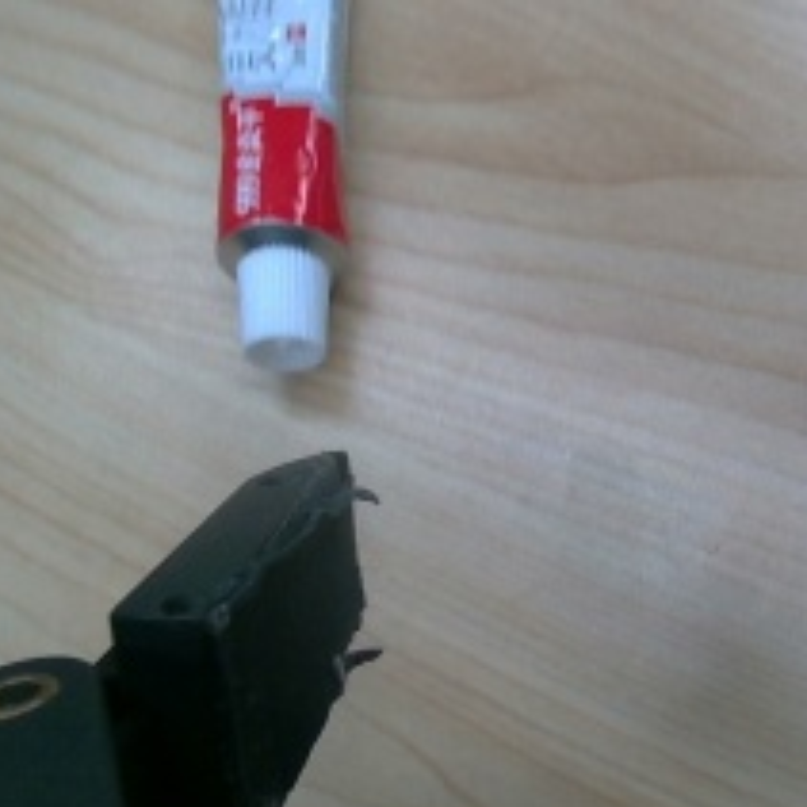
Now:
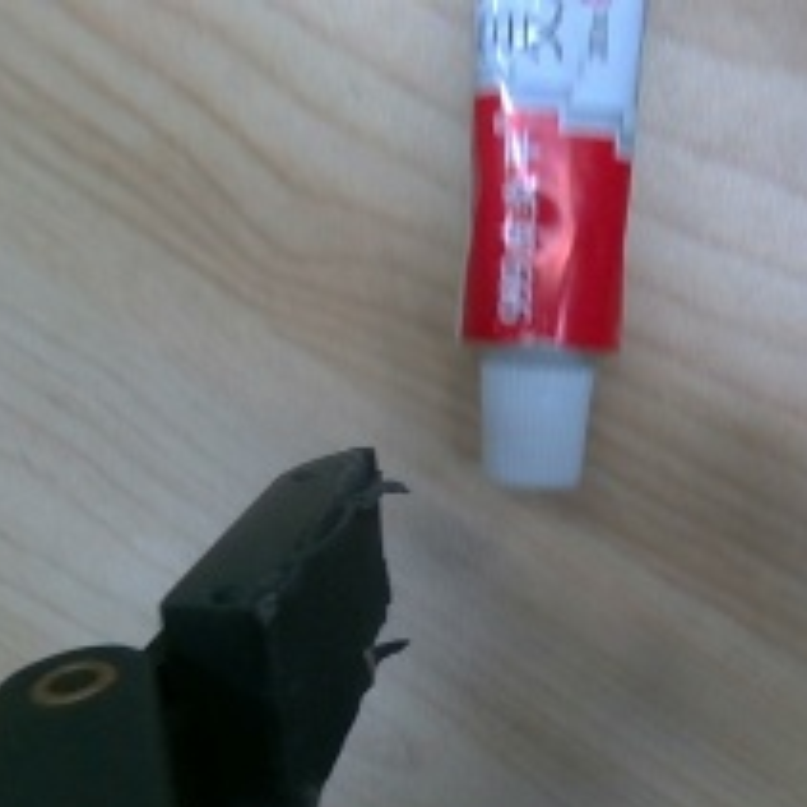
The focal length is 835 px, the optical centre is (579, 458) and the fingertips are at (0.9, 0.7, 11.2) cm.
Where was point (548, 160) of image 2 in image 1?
[268, 120]
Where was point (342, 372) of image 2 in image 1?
[148, 338]
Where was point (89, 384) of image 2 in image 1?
out of view
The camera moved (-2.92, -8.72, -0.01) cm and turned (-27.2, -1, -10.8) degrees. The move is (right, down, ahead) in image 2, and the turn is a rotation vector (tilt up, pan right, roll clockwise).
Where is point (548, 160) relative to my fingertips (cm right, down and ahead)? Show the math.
Same point in image 1: (268, 120)
Lens distortion: small
Without the rotation = (268, 120) rotated by (27.2, 1, 10.8) degrees = (298, -593)
Disparity in y = -593 - 160 = -753 px
Pixels from centre = -593 - 458 = -1051 px
Depth = (focal length * move down - pixels from centre * move ahead) / disparity = (835 * (-8.72) - (-1051) * (-0.01)) / (-753) = (-7281.2 - 10.51) / (-753) = -7291.71 / (-753) = 9.7 cm
Right of the camera = (x - centre x) * depth / focal length = (548 - 579) * 9.7 / 835 = -0.4 cm
Down from the camera = (y - centre y) * depth / focal length = (160 - 458) * 9.7 / 835 = -3.5 cm
Offset = (right, down, depth) - fingertips = (-0.4, -3.5, 9.7) - (0.9, 0.7, 11.2) = (-1.3, -4.2, -1.5) cm
If I closed now, would that point be between the fingertips? no
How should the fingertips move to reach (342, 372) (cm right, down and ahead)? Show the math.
Same point in image 1: (148, 338)
Lens distortion: small
Without the rotation = (148, 338) rotated by (27.2, 1, 10.8) degrees = (145, -236)
Disparity in y = -236 - 372 = -608 px
Pixels from centre = -236 - 458 = -694 px
Depth = (focal length * move down - pixels from centre * move ahead) / disparity = (835 * (-8.72) - (-694) * (-0.01)) / (-608) = (-7281.2 - 6.94) / (-608) = -7288.14 / (-608) = 12.0 cm
Right of the camera = (x - centre x) * depth / focal length = (342 - 579) * 12.0 / 835 = -3.4 cm
Down from the camera = (y - centre y) * depth / focal length = (372 - 458) * 12.0 / 835 = -1.2 cm
Offset = (right, down, depth) - fingertips = (-3.4, -1.2, 12.0) - (0.9, 0.7, 11.2) = (-4.3, -1.9, 0.8) cm
If I closed now, would that point be between the fingertips? maybe
